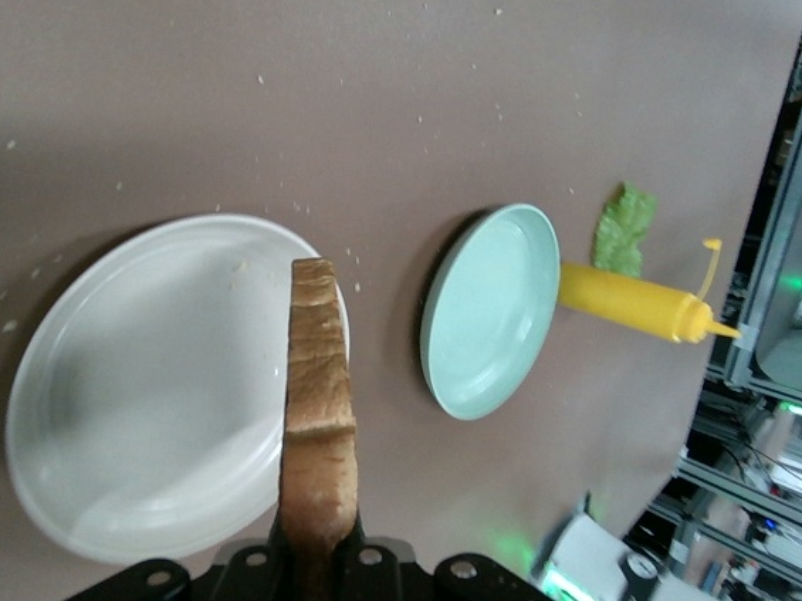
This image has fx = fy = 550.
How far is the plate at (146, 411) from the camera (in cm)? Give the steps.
Physical span ~ 18.9 cm
Opposite edges: (123, 561), (182, 221)
Span in pixels = sqrt((182 - 123)**2 + (561 - 221)**2) = 345 px
Distance = focal length * physical span / span in pixels = 550 * 18.9 / 345 = 30.1 cm
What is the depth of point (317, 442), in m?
0.13
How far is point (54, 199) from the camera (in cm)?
24.7
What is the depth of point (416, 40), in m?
0.37
